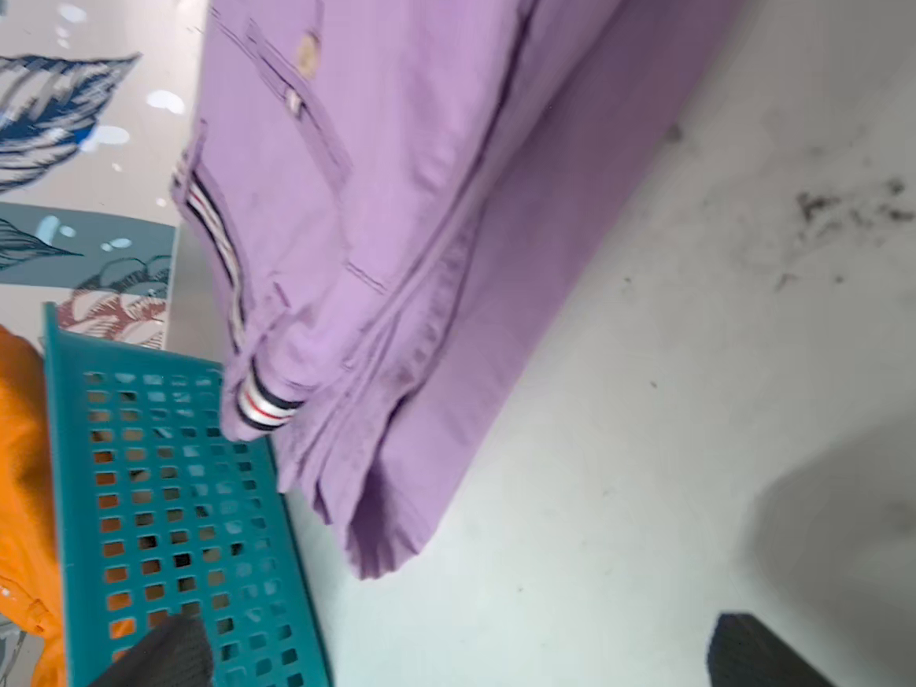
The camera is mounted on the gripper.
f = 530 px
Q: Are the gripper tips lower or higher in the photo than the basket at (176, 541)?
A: In the photo, the gripper tips appear lower than the basket at (176, 541).
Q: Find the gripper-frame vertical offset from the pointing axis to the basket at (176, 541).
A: You'd move 4 inches down.
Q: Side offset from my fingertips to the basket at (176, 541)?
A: Should be 5 inches left.
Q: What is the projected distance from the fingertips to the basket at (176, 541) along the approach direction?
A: Something like 5 inches.
